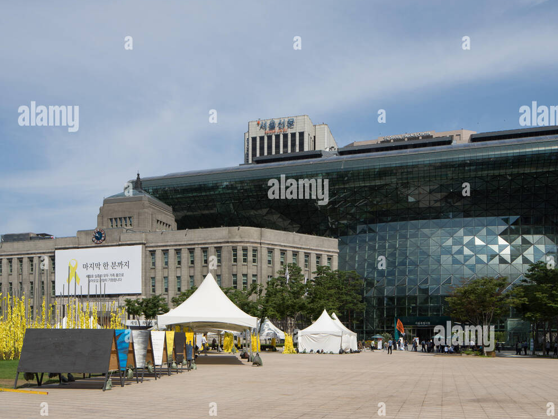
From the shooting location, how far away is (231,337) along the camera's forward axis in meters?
55.2

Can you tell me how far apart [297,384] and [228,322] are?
43.2 feet

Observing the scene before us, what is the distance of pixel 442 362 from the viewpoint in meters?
41.1

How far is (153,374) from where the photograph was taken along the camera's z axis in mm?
24334

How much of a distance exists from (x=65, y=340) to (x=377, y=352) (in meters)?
46.9

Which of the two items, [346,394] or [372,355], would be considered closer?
[346,394]

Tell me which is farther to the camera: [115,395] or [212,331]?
[212,331]

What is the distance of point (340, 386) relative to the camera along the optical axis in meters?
21.0

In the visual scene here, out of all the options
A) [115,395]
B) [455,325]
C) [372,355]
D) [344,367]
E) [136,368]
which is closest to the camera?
[115,395]

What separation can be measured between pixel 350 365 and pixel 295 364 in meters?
2.96

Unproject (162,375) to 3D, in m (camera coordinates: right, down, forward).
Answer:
(-4.41, 6.29, 25.34)

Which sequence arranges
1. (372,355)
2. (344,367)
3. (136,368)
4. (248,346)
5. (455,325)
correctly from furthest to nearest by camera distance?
(455,325) → (372,355) → (248,346) → (344,367) → (136,368)

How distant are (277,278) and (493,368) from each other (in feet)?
154

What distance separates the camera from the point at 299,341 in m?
55.9

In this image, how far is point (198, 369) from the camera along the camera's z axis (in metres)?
30.4

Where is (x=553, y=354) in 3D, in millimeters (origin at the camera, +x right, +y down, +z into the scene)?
(23027, 12143, 55023)

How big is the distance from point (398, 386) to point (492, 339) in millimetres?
36761

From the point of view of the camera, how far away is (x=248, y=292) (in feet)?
234

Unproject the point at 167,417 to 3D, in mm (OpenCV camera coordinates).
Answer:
(-2138, 4006, 12849)

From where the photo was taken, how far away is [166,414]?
1336 centimetres

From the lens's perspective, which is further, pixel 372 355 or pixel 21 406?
pixel 372 355

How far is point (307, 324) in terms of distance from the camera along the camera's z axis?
260 ft

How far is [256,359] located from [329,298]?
4118 cm
